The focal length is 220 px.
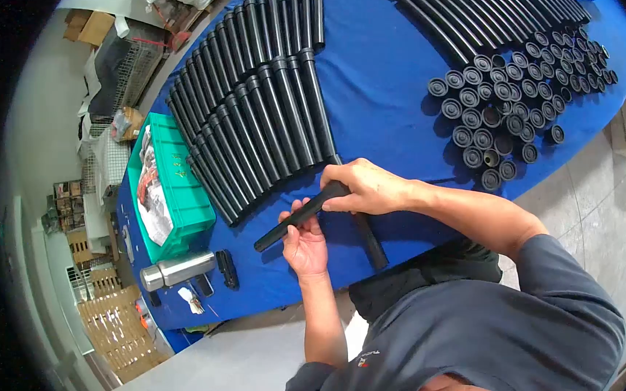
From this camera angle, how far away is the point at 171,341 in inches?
39.20

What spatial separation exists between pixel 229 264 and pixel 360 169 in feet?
1.485

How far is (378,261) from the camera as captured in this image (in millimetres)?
384

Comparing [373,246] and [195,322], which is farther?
[195,322]

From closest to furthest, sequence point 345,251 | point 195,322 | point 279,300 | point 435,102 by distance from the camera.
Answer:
1. point 435,102
2. point 345,251
3. point 279,300
4. point 195,322

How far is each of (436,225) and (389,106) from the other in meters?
0.229

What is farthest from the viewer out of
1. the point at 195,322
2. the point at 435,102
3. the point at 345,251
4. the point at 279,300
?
the point at 195,322

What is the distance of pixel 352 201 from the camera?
0.315 meters

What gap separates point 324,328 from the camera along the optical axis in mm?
383

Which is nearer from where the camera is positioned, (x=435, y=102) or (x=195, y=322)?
(x=435, y=102)

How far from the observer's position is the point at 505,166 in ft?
0.830

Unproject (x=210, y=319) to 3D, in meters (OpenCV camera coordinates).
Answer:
(-0.408, 0.467, 0.695)

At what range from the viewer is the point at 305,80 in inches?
16.34

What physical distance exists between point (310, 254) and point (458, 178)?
0.302 meters

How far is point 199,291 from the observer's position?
2.169 feet

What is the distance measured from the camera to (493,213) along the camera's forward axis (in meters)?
0.233

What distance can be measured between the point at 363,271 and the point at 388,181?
0.206 m

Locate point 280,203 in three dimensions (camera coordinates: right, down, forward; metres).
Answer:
(-0.069, 0.018, 0.479)

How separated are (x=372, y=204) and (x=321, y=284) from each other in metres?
0.201

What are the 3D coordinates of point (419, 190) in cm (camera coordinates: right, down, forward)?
(14.6, -0.8, 28.3)

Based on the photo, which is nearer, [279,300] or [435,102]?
[435,102]

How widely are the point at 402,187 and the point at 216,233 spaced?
50.7 cm

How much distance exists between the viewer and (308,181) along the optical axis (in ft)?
1.430
